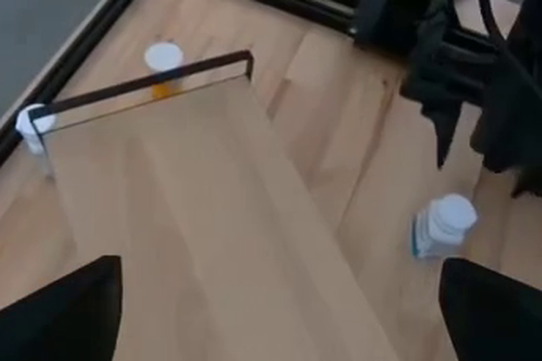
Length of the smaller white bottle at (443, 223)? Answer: ~8.4 cm.
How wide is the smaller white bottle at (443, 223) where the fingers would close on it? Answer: ~5.2 cm.
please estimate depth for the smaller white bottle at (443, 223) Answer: ~53.0 cm.
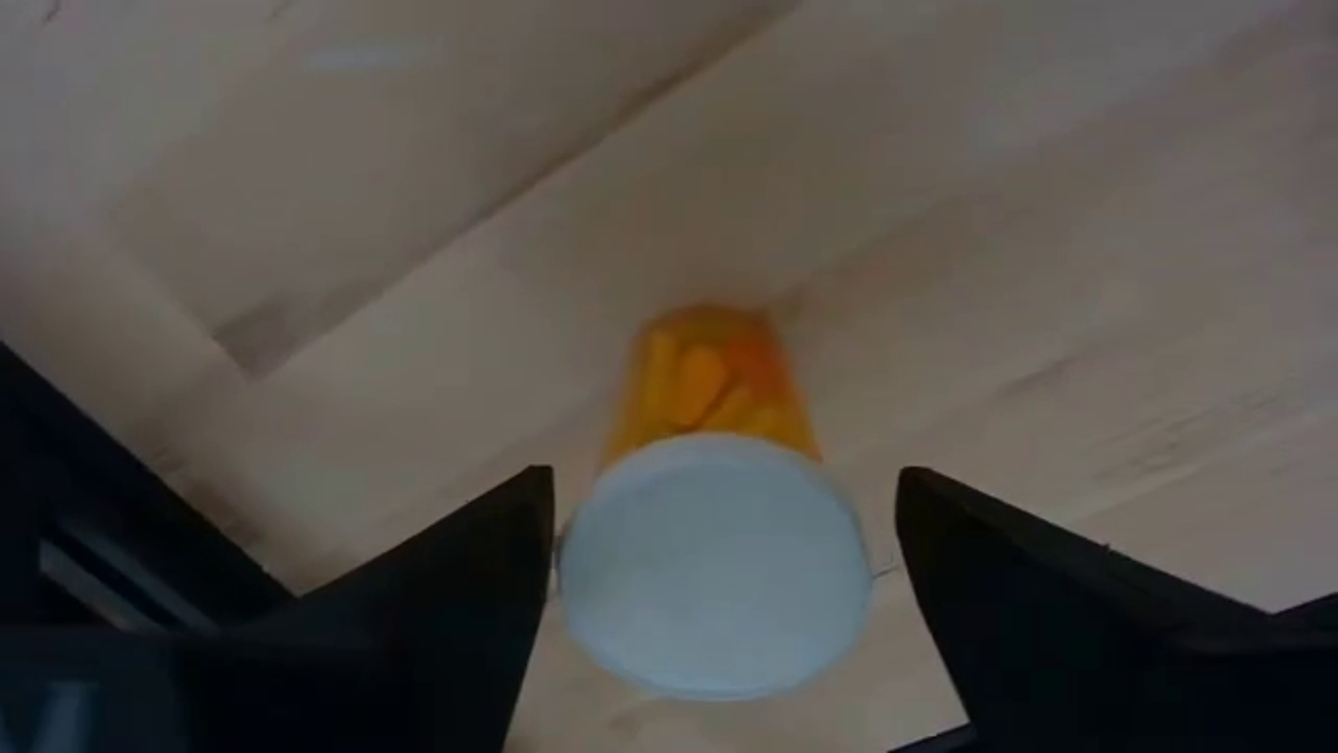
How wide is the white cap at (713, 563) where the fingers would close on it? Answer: ~4.3 cm.
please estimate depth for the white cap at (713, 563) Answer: ~9.5 cm.
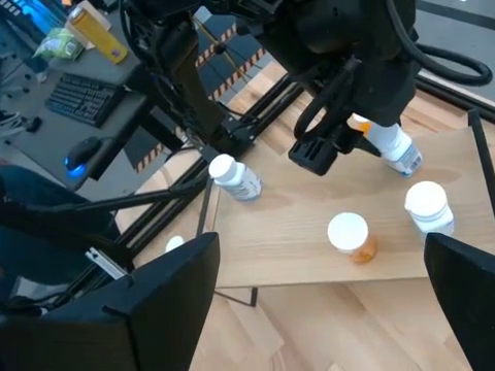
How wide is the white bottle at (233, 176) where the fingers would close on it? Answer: ~4.5 cm.
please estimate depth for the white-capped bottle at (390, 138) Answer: ~38.2 cm.
